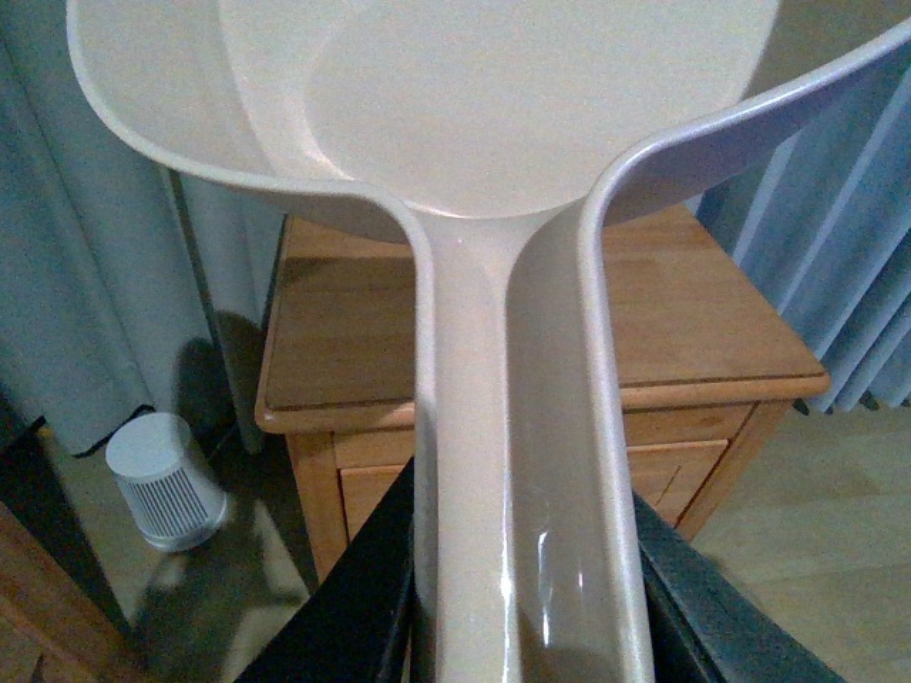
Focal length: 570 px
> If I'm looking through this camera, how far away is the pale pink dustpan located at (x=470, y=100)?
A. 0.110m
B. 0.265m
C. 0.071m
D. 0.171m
D
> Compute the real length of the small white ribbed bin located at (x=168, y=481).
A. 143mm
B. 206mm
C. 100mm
B
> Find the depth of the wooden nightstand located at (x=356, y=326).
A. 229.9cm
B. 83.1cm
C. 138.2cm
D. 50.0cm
D
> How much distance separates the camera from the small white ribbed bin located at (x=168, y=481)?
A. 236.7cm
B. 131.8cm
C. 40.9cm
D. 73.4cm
D
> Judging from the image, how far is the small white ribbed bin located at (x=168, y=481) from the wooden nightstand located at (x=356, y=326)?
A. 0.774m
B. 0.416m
B
